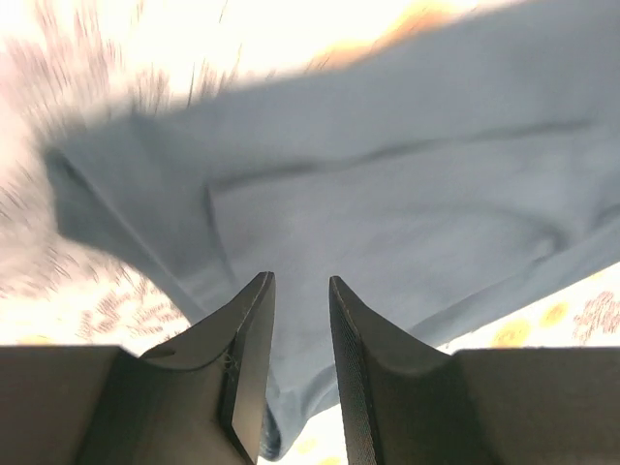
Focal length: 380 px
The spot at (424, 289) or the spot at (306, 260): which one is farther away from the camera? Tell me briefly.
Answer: The spot at (424, 289) is farther.
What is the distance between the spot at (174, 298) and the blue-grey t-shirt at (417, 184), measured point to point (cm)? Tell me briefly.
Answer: Best guess: 14.0 centimeters.
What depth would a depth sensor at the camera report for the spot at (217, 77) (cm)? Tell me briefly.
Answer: The depth is 15.3 centimeters.
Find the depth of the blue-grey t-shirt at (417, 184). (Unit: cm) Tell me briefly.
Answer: It's 20.4 centimeters away.
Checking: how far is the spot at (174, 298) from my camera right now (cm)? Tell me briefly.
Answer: It's roughly 19.2 centimeters from the lens.
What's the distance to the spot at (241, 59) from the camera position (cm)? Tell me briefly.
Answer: That's 15.3 centimeters.
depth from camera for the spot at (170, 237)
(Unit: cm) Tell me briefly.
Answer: Around 17.9 centimeters.
